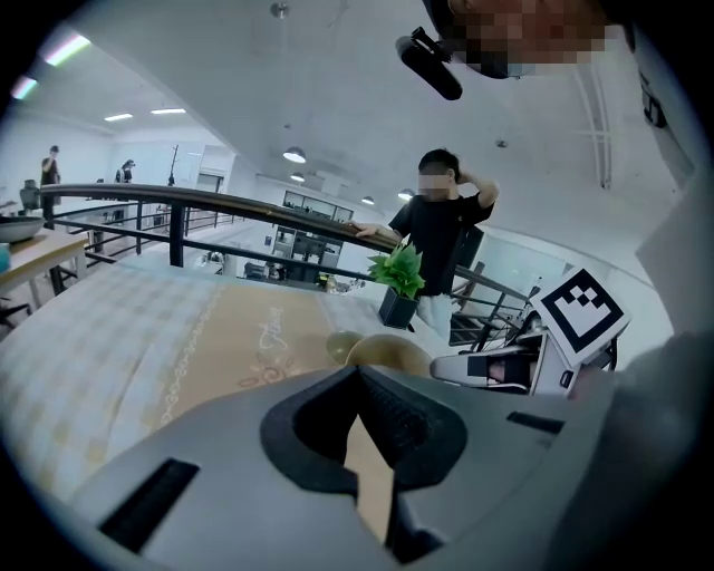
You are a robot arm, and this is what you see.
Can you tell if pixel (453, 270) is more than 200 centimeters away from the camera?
Nope.

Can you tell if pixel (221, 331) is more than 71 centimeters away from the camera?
Nope.

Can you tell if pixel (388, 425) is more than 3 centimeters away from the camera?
Yep.

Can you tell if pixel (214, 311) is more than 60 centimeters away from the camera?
Nope.

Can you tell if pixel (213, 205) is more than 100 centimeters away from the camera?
Nope.

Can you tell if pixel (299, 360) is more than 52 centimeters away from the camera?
Nope.

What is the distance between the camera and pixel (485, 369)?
About 12.1 centimeters.

